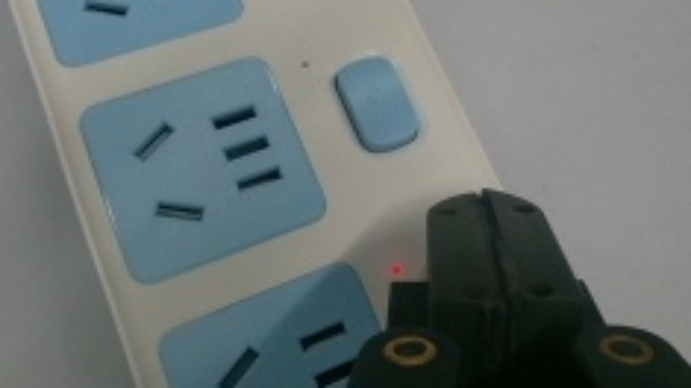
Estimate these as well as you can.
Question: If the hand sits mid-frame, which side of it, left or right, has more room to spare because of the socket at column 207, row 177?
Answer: Right

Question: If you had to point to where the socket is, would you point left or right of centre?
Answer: Left

